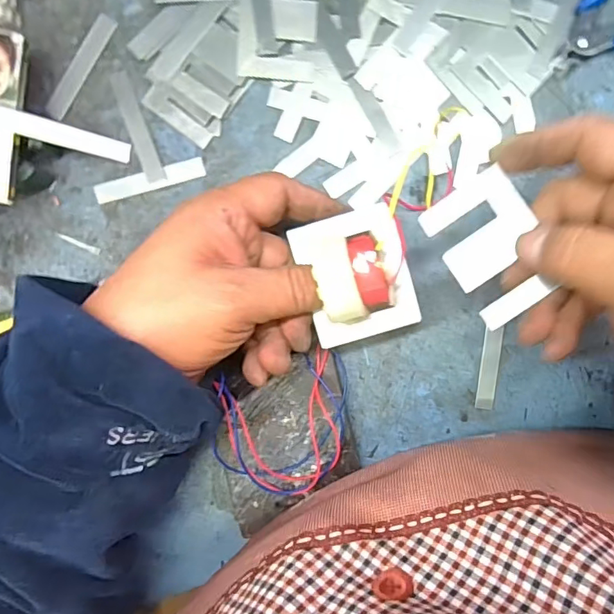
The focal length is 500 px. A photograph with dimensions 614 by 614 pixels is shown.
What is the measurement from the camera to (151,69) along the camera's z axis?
1.087 ft

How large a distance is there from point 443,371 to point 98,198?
0.766ft

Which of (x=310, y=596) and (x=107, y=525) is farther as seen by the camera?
(x=107, y=525)

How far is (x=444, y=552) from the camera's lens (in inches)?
7.74

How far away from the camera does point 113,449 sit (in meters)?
0.243

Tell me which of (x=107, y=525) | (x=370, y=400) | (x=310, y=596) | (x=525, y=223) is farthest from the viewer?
(x=370, y=400)

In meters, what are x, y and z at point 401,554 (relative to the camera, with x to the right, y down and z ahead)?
(0.042, 0.108, 0.203)

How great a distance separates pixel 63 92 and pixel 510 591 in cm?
36.2

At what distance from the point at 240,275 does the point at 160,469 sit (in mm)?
112

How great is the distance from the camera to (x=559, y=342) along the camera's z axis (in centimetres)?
21.7

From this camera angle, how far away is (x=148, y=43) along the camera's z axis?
0.333 meters

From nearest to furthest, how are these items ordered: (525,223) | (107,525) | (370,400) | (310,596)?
(310,596)
(525,223)
(107,525)
(370,400)

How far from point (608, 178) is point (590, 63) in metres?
0.127

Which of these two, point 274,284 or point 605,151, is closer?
point 605,151

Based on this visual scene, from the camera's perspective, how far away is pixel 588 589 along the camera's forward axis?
153 millimetres

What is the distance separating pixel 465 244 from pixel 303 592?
0.562 feet

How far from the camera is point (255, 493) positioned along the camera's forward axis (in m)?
0.310

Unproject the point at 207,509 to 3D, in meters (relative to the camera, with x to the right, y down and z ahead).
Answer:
(-0.060, 0.132, 0.330)

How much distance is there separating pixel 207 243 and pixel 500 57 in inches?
7.97

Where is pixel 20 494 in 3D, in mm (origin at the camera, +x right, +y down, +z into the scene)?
(-114, 79, 228)

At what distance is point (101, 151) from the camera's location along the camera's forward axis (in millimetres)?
335

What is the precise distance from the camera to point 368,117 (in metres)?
0.309

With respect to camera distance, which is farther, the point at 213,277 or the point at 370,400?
the point at 370,400
